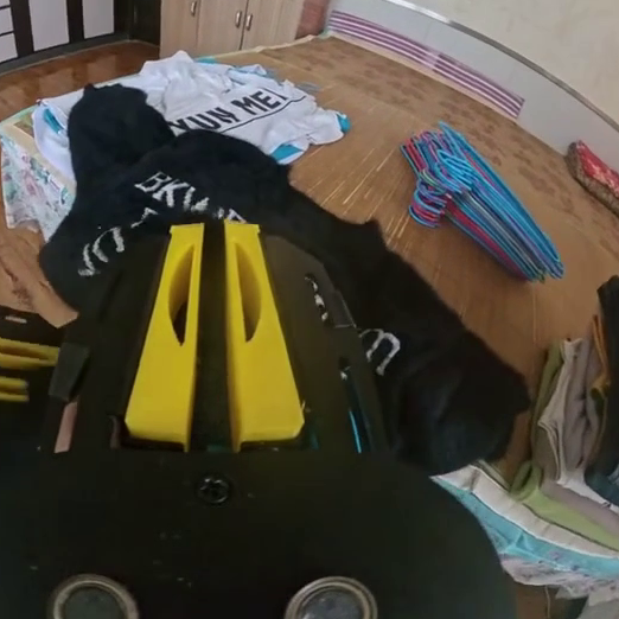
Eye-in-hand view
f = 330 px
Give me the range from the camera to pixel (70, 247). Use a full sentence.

The camera is separated from pixel (70, 247) by 41.1 centimetres.

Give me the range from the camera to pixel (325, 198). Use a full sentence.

The camera is separated from pixel (325, 198) by 65.5 centimetres.

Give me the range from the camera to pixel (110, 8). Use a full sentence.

The camera is separated from pixel (110, 8) by 193.4 centimetres.

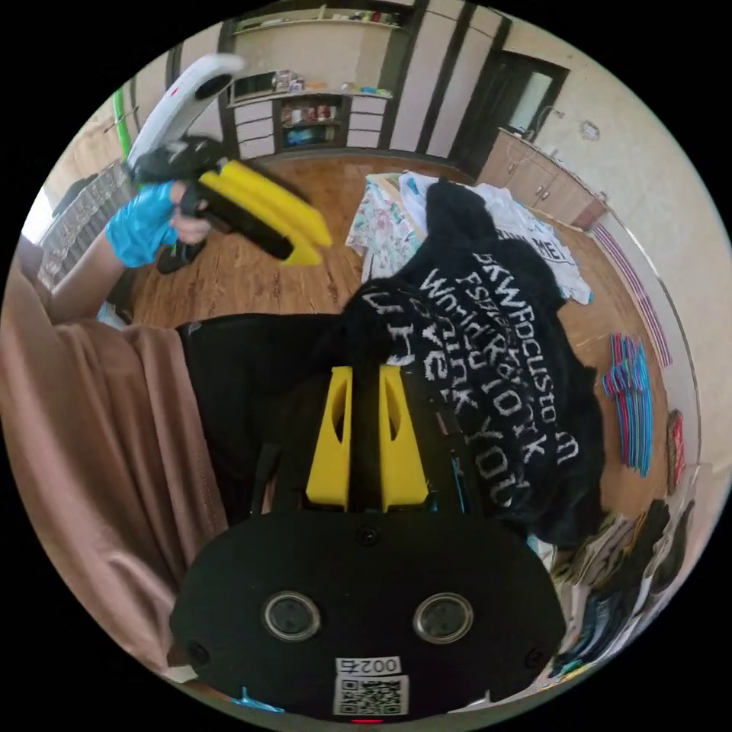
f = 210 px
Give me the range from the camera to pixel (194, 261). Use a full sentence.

The camera is separated from pixel (194, 261) by 104.4 centimetres.

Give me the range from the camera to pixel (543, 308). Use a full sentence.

The camera is separated from pixel (543, 308) by 35.4 centimetres.

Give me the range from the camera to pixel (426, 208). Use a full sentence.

The camera is separated from pixel (426, 208) by 45.2 centimetres.

